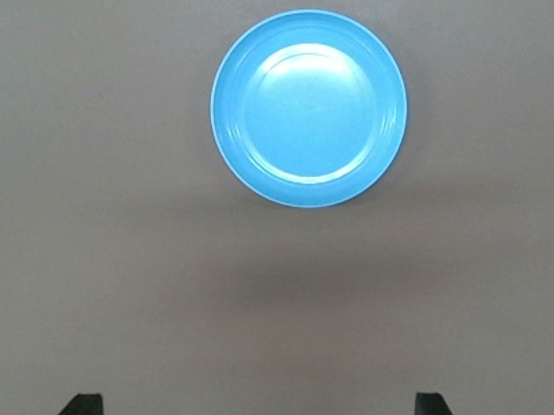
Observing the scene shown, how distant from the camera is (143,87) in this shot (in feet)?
1.845

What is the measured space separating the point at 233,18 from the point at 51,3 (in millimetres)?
192

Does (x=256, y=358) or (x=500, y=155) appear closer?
(x=500, y=155)

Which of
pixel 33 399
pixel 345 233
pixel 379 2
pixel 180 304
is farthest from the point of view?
pixel 33 399

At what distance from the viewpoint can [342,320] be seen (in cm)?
60.1

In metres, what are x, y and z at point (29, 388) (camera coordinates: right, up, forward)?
(-0.306, -0.224, 0.659)

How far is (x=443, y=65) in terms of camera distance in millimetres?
529

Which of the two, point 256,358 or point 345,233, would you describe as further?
point 256,358

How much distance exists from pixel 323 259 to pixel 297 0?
10.77 inches

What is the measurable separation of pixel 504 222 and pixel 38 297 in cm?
53.8

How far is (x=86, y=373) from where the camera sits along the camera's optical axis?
0.647 meters

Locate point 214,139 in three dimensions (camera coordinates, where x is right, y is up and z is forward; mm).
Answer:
(-67, 73, 568)

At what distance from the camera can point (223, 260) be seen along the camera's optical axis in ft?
1.961

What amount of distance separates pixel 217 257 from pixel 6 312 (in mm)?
269

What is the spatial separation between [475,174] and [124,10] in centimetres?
40.4

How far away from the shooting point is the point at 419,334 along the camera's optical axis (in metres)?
0.596

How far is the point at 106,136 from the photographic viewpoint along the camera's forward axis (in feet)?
1.898

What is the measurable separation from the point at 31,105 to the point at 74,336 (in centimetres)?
27.3

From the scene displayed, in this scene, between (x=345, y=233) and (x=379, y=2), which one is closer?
(x=379, y=2)

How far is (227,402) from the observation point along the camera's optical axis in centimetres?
63.9

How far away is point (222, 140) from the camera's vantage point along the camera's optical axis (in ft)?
1.787

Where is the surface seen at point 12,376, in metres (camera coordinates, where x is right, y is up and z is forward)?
(-0.325, -0.208, 0.657)

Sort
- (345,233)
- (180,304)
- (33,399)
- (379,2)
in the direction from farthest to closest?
(33,399) > (180,304) > (345,233) > (379,2)
